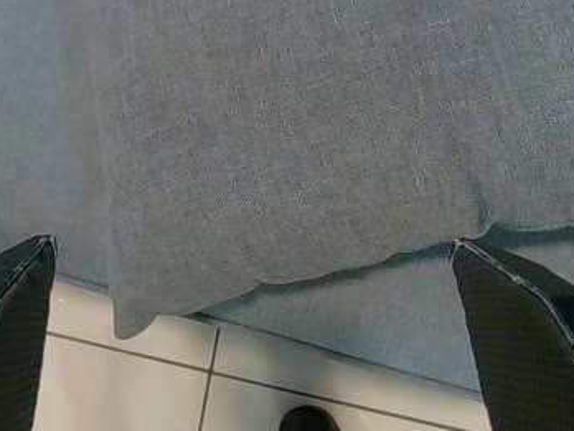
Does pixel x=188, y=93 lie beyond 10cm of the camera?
yes
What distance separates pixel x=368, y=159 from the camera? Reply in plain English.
Around 23.9cm.
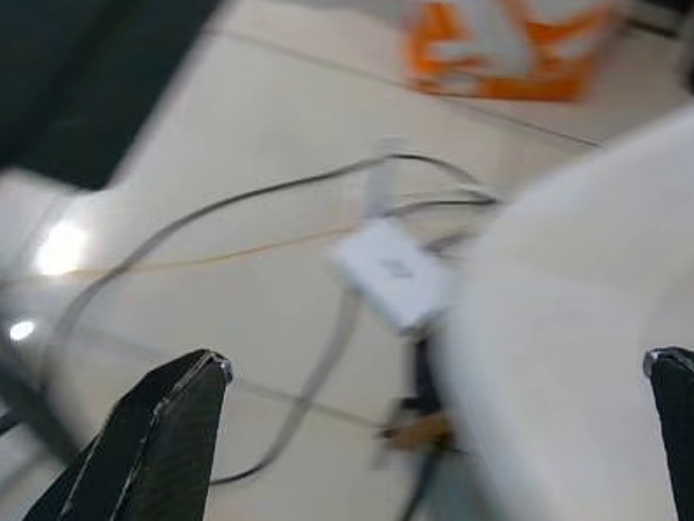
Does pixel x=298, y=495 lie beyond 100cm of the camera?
no
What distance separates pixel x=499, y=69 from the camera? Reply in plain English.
Around 112.7cm.
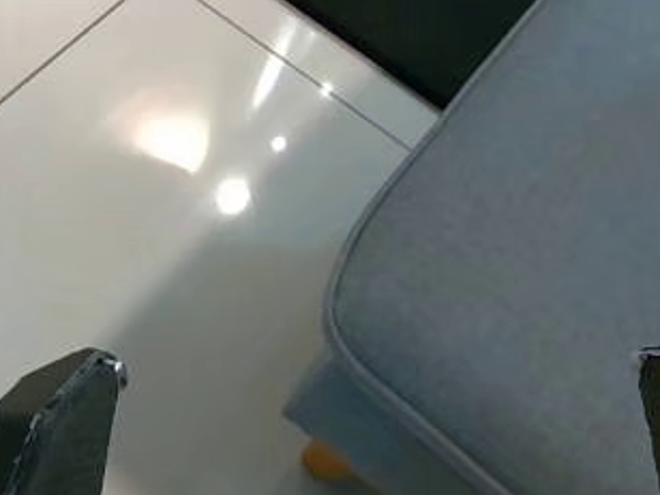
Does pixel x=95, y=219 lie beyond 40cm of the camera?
yes
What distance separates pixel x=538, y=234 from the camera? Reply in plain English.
Around 53.6cm.
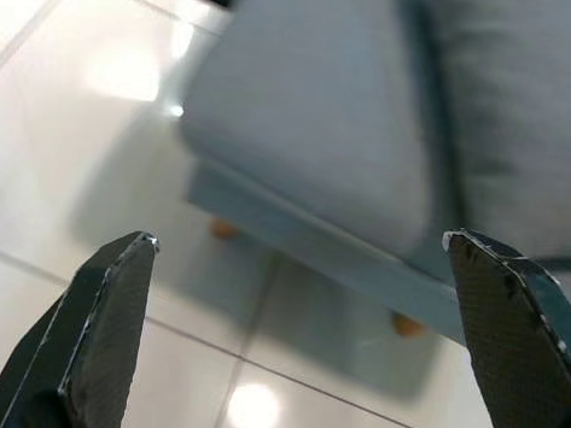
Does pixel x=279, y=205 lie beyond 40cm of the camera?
yes
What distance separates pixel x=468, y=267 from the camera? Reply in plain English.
Around 10.3cm.
